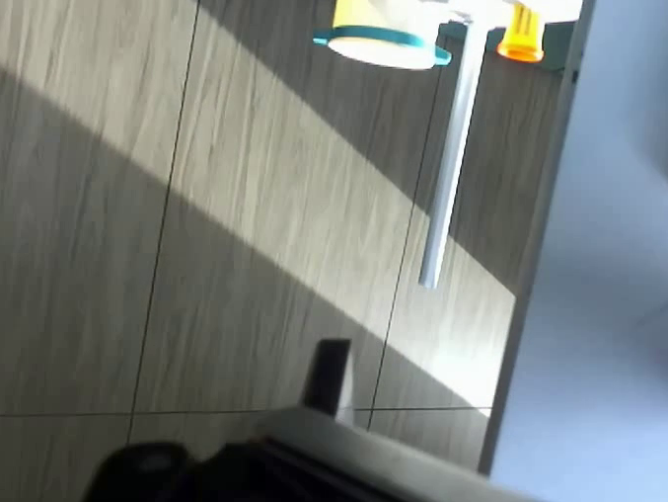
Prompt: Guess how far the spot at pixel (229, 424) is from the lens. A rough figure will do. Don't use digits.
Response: two hundred fifty-six centimetres

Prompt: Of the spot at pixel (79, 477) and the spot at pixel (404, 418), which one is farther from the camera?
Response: the spot at pixel (404, 418)

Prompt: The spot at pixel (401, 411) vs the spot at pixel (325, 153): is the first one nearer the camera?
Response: no

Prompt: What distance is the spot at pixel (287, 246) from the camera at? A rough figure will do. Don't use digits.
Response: two hundred forty-seven centimetres

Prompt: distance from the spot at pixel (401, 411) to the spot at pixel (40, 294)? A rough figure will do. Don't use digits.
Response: one hundred thirty-seven centimetres

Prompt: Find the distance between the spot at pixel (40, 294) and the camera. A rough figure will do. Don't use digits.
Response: two hundred twenty-six centimetres

